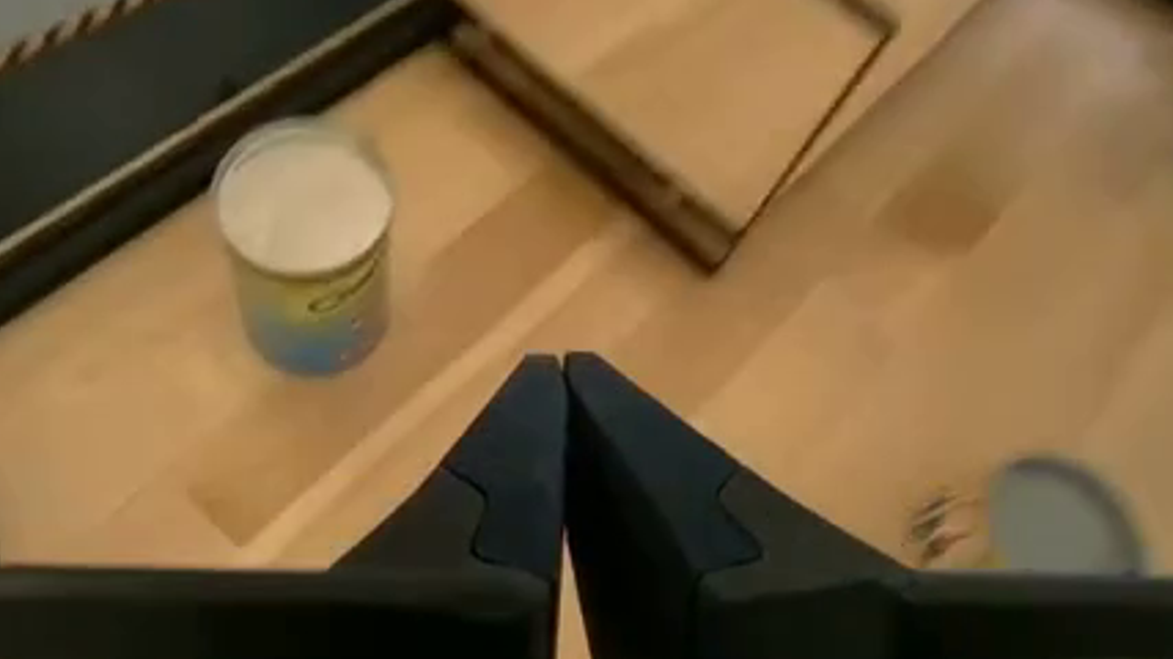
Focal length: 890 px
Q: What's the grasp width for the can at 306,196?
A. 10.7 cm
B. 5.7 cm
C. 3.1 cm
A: B.
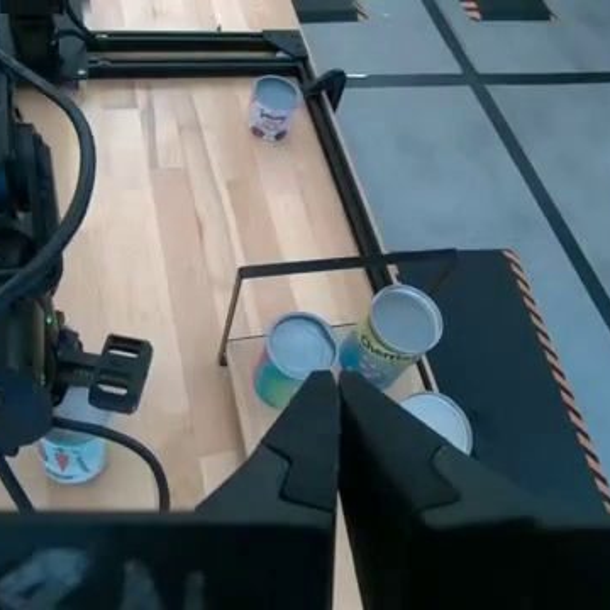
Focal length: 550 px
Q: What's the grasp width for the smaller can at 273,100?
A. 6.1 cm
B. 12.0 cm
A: A.
